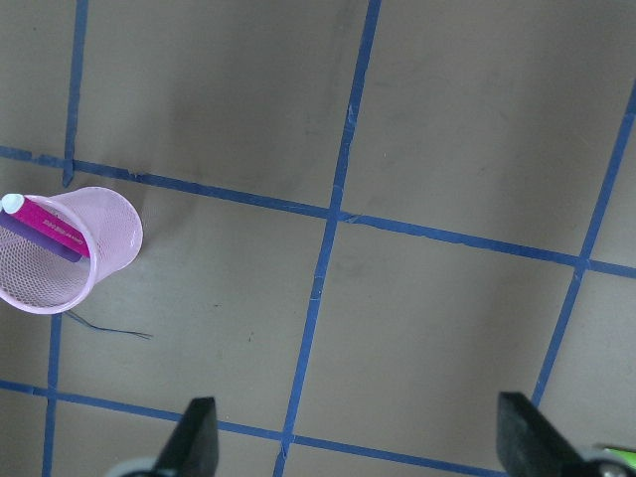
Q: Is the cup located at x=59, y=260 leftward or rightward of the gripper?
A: Looks like left.
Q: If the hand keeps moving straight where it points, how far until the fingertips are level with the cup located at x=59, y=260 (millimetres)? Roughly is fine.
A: The cup located at x=59, y=260: 253mm.
